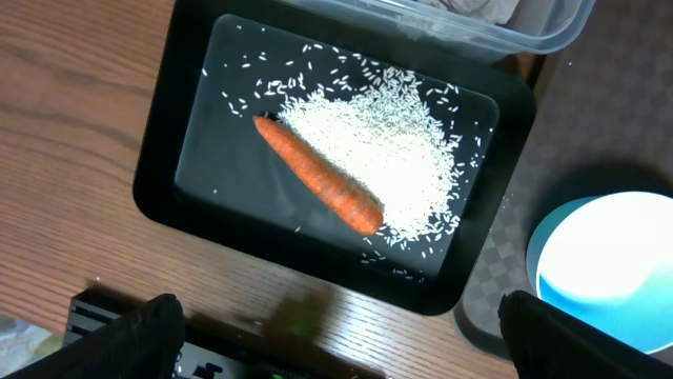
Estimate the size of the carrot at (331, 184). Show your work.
True size: about 13.1 cm
Edge pixels: (259, 117), (378, 228)
Size in pixels = sqrt((378 - 259)^2 + (228 - 117)^2) = 163 px
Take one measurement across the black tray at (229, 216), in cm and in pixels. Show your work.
True size: about 27.9 cm
Edge pixels: (157, 86), (497, 204)
Size in pixels = sqrt((497 - 157)^2 + (204 - 86)^2) = 360 px
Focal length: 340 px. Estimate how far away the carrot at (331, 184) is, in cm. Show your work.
Distance = focal length * true size / size in pixels = 340 * 13.1 / 163 = 27.3 cm
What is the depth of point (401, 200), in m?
0.29
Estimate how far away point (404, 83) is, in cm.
27.5
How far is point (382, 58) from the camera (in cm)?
27.2
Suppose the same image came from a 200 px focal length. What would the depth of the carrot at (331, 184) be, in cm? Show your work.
Distance = focal length * true size / size in pixels = 200 * 13.1 / 163 = 16.1 cm
